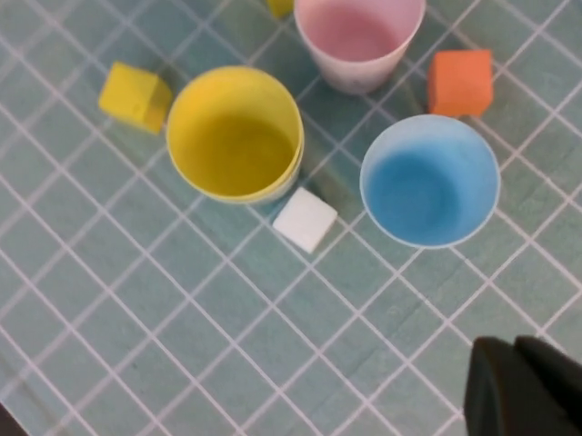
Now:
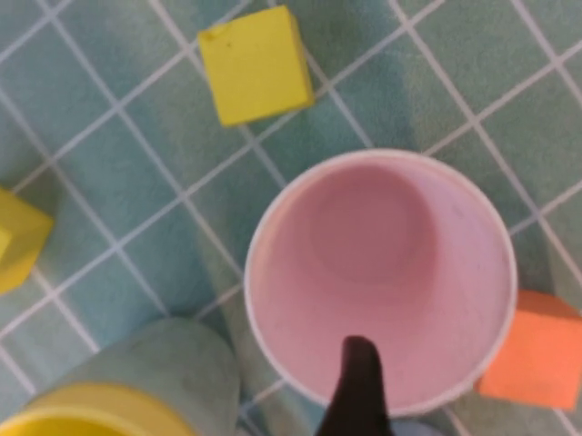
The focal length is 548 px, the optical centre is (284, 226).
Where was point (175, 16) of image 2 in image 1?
out of view
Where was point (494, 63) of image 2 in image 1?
out of view
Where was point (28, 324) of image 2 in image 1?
[157, 161]
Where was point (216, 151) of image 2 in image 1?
[264, 30]
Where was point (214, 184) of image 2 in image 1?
[264, 50]
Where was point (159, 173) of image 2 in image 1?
[231, 49]
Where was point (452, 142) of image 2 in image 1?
out of view
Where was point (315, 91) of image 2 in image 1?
out of view
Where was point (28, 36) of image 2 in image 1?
out of view
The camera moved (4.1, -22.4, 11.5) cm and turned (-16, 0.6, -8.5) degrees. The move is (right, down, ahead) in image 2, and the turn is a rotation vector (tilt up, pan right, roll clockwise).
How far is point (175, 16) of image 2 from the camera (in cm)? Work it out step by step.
Match in image 1: out of view, so can't triangulate
Depth by eye ≈ 23.5 cm
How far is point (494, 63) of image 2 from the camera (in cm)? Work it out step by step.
Match in image 1: out of view, so can't triangulate
Depth by eye ≈ 22.6 cm
